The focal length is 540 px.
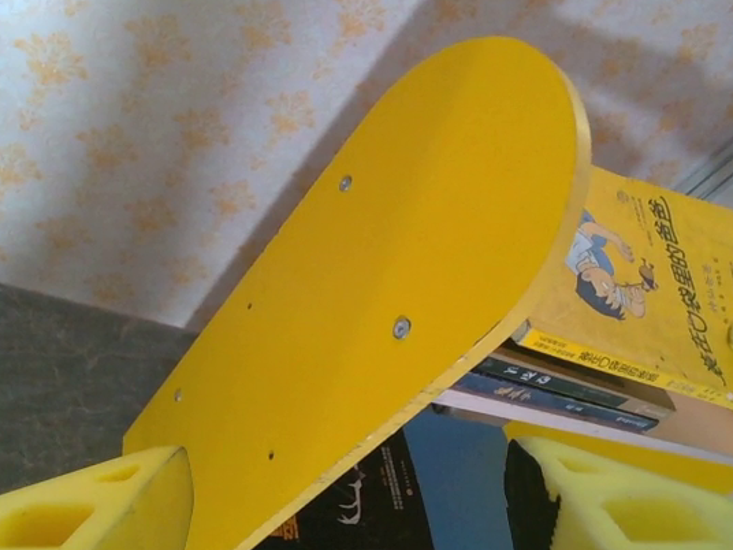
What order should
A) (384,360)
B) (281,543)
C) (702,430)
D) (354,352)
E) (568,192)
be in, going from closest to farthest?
(568,192) < (384,360) < (354,352) < (281,543) < (702,430)

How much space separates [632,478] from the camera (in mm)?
75

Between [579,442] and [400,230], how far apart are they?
1.753ft

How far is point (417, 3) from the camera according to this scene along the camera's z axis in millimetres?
508

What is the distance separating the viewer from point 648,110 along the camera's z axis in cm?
67.3

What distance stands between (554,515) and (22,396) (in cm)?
60.1

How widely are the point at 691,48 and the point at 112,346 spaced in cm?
76.6

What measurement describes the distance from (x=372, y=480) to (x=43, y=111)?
460 mm

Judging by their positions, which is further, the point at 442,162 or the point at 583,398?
the point at 583,398

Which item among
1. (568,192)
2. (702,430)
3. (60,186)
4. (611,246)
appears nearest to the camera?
(568,192)

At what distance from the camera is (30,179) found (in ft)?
1.74

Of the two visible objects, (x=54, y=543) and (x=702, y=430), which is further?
(x=702, y=430)

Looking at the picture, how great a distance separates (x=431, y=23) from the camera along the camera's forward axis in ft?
1.72

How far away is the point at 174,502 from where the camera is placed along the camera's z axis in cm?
8.1

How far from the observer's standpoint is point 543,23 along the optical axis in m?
0.56

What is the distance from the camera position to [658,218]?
36.1 centimetres

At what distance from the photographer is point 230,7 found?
46.7 centimetres

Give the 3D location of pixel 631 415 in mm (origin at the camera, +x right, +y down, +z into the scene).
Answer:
(172, 91, 354)

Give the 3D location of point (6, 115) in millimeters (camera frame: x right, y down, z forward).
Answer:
(-333, -147, 479)

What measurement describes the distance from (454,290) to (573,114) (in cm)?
9.4

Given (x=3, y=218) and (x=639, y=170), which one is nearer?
(x=3, y=218)

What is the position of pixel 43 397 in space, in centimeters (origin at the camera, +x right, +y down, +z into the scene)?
(-33.6, 12.7, 54.5)

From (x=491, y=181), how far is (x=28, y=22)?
41.8 centimetres
